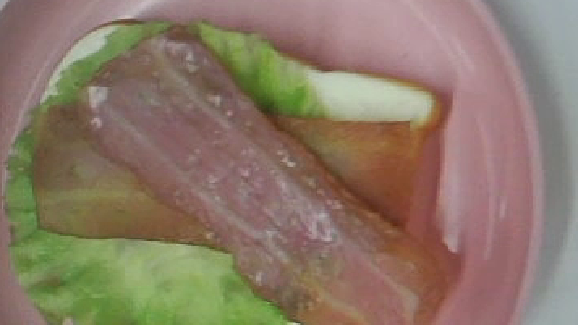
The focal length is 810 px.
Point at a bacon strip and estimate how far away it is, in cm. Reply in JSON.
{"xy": [165, 113], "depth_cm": 25.8}
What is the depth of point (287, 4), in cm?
28.0
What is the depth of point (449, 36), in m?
0.27
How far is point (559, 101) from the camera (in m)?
0.28
